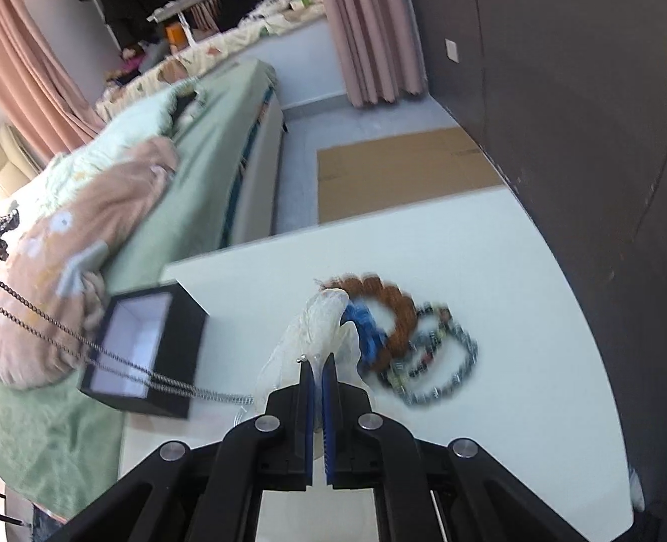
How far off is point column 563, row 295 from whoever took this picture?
21.5 centimeters
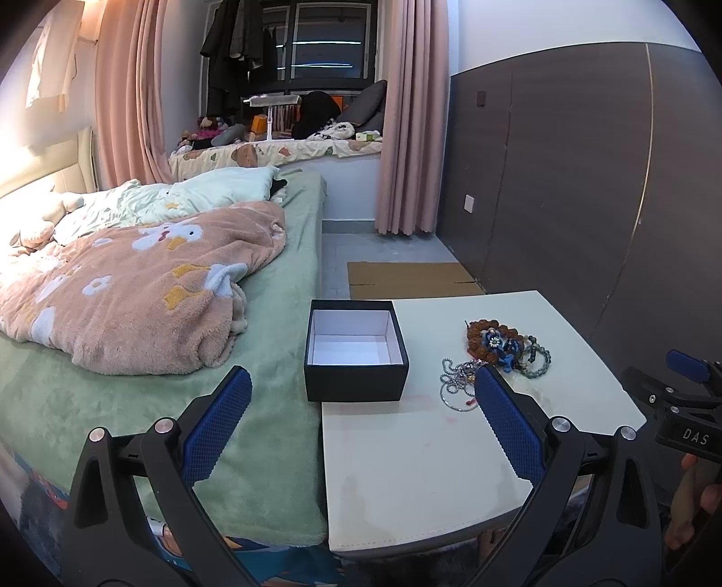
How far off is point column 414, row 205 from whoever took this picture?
174.5 centimeters
